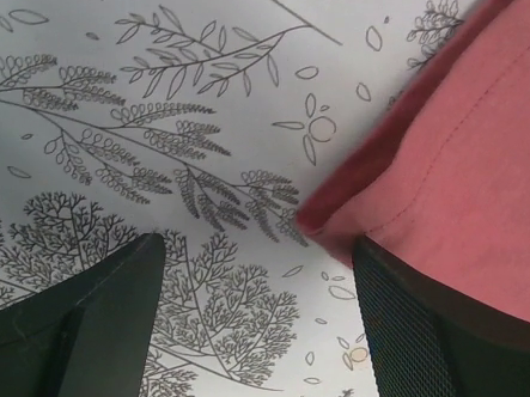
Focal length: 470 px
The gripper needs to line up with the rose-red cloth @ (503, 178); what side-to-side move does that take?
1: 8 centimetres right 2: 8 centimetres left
1
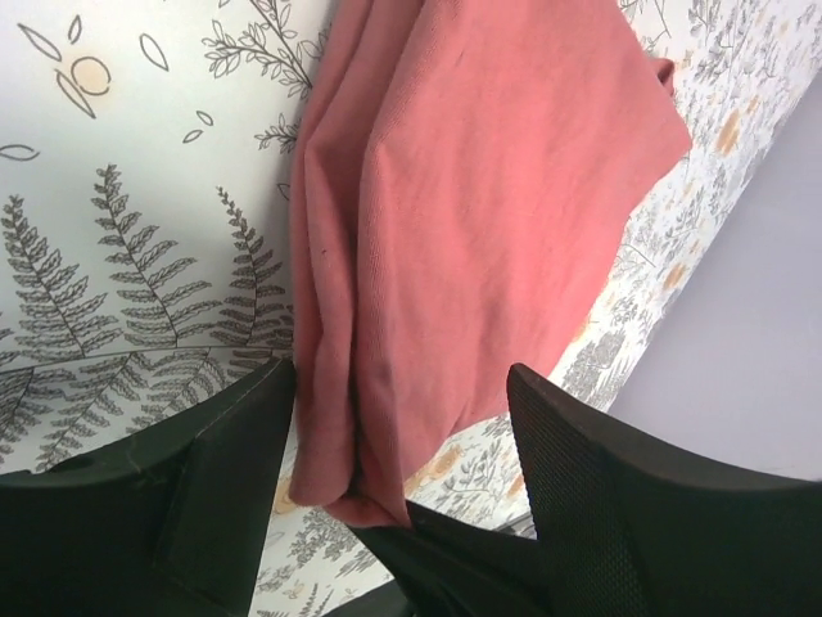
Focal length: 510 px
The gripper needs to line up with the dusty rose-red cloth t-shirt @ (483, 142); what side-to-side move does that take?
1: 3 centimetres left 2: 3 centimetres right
2
